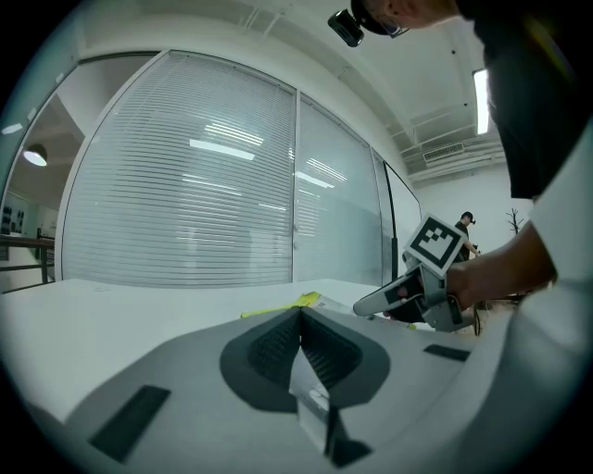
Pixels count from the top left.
From the camera, how far is the surface at (343, 141)? The distance from the camera to the surface at (343, 141) is 1153mm.
the camera and the surface at (248, 189) more than 250mm apart? Return a boolean. true
What's the range from the camera to the surface at (373, 193)? Seen from the camera, the surface at (373, 193) lies at a depth of 1335mm.
what's the real distance the surface at (248, 189) to the surface at (216, 230) A straight line from the surface at (248, 189) to the surface at (216, 230) would be 242mm long.
Between the surface at (250, 160) and the surface at (223, 243), what's the distance? The Euclidean distance from the surface at (250, 160) to the surface at (223, 243) measures 431mm.
